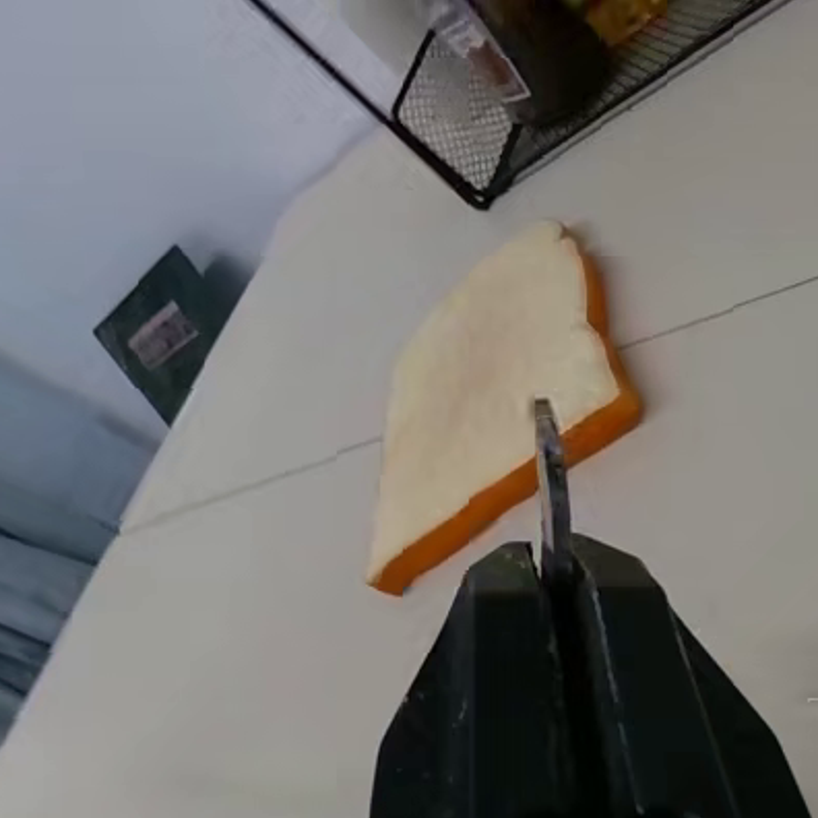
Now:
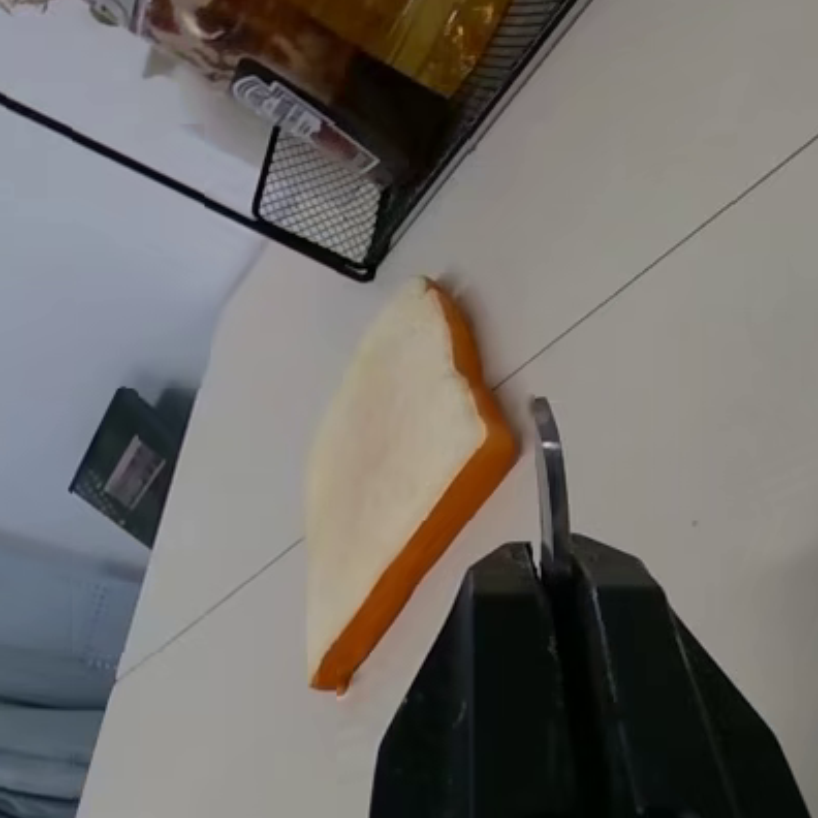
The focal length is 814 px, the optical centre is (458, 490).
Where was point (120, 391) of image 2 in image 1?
[172, 250]
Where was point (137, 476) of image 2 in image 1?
[164, 339]
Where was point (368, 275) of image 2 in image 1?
[484, 204]
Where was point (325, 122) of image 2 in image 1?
[489, 42]
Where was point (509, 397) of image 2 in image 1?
[637, 362]
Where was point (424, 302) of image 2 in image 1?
[558, 248]
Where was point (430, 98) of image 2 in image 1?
[595, 42]
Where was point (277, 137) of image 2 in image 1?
[430, 43]
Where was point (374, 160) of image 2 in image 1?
[526, 92]
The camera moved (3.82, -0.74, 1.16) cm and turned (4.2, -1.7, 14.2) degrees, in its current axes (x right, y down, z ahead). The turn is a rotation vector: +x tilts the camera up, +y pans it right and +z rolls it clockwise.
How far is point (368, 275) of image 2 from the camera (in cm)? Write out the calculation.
In image 1: (484, 204)
Lens distortion: small
Without the rotation = (484, 204) rotated by (-4.2, 1.7, -14.2) degrees = (445, 268)
Disparity in x = 445 − 368 = 77 px
Pixels from centre = 445 − 458 = -13 px
Depth = (focal length × move right − pixels from centre × move ahead) ÷ disparity = (814 × 3.82 − (-13) × 1.16) ÷ 77 = (3109.48 − (-15.08)) ÷ 77 = 3124.56 ÷ 77 = 40.6 cm
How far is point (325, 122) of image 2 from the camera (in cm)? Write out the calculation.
In image 1: (489, 42)
Lens distortion: small
Without the rotation = (489, 42) rotated by (-4.2, 1.7, -14.2) degrees = (412, 119)
Disparity in x = 412 − 325 = 87 px
Pixels from centre = 412 − 458 = -46 px
Depth = (focal length × move right − pixels from centre × move ahead) ÷ disparity = (814 × 3.82 − (-46) × 1.16) ÷ 87 = (3109.48 − (-53.36)) ÷ 87 = 3162.84 ÷ 87 = 36.4 cm
